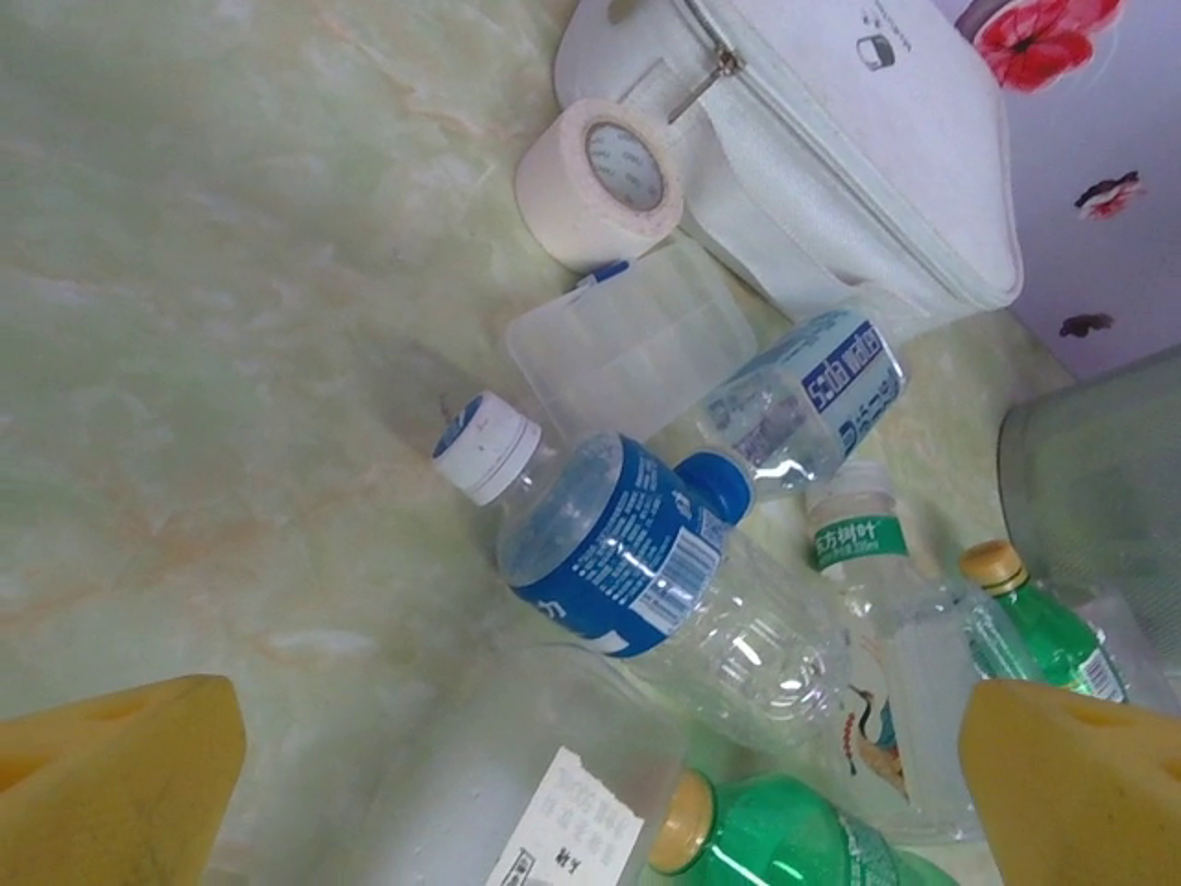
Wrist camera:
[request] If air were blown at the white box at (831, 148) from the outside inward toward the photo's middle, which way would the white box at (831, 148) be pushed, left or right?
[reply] Left
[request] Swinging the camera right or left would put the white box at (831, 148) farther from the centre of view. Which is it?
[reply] Left
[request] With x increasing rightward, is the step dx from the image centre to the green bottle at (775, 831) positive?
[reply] Yes
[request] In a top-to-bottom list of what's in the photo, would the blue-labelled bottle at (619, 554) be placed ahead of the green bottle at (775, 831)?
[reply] Yes
